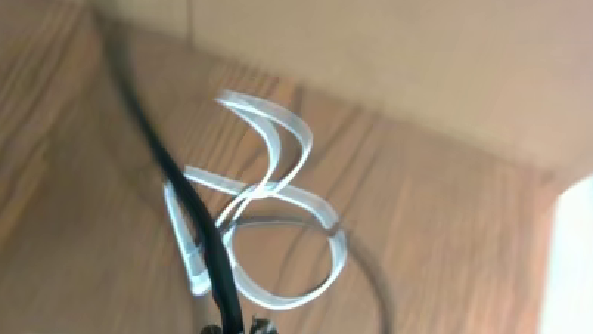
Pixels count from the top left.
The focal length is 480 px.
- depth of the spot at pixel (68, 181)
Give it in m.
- Somewhere near 0.407 m.
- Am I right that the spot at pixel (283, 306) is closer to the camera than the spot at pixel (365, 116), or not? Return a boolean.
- true
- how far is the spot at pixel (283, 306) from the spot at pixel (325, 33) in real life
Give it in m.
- I get 0.239 m.
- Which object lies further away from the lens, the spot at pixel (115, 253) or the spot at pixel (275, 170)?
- That would be the spot at pixel (275, 170).
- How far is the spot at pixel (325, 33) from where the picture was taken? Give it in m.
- The camera is 0.436 m from the spot at pixel (325, 33).
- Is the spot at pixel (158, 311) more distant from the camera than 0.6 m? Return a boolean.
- false
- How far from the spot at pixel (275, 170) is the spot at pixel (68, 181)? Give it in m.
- Roughly 0.188 m in a straight line.
